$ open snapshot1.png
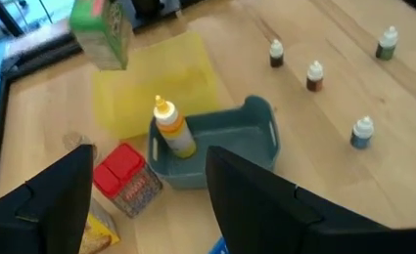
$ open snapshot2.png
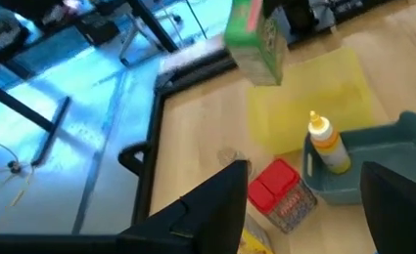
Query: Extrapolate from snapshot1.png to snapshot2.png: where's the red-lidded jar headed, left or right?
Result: right
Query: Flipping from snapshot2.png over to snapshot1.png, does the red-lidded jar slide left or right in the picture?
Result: left
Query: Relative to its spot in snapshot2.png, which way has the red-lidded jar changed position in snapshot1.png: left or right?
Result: left
